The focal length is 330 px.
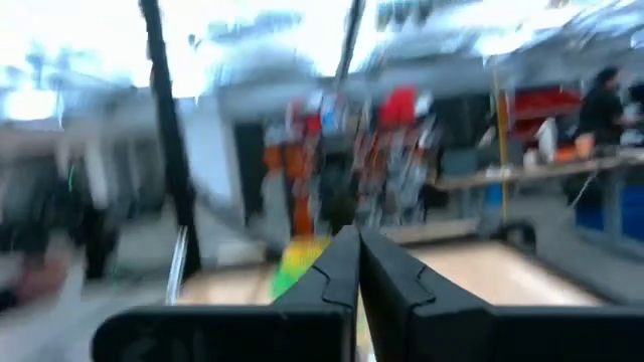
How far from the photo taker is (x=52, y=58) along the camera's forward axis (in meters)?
2.958

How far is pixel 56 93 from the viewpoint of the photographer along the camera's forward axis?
3.041 meters

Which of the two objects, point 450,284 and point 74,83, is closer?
point 450,284

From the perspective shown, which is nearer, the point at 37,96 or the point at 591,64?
the point at 37,96

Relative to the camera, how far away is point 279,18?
3.446 meters

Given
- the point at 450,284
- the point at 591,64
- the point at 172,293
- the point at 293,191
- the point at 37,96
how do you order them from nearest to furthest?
the point at 450,284
the point at 172,293
the point at 293,191
the point at 37,96
the point at 591,64

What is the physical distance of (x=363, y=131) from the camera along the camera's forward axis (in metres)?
2.535

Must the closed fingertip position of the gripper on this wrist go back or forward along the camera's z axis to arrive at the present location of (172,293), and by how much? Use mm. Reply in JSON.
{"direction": "forward", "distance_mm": 563}

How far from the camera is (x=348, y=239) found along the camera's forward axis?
96 millimetres

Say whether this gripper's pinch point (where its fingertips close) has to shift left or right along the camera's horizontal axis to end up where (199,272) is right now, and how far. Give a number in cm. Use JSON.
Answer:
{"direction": "left", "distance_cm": 30.0}

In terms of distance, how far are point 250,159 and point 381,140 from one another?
1.714 metres

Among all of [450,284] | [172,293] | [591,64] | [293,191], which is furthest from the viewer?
[591,64]

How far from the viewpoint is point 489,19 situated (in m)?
3.383

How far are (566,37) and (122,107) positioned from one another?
4491 mm

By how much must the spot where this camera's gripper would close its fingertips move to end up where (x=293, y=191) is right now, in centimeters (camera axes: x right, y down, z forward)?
(-25.0, 3.9, 249.7)

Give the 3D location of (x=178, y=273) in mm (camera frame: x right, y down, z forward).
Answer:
(-308, 188, 703)

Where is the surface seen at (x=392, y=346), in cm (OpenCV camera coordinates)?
(1.5, 3.5, 7.1)

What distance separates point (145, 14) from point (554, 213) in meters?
3.575

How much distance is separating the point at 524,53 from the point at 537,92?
421 mm

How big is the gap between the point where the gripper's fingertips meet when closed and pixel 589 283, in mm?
572

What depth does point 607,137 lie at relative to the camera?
260.7 cm

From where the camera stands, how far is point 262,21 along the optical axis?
3.440 meters

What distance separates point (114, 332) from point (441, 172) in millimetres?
2200

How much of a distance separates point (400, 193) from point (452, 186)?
550mm

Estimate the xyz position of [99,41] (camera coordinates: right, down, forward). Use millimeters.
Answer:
(-2056, -1304, 3010)

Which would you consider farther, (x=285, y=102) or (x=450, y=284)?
(x=285, y=102)

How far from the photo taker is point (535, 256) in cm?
62.6
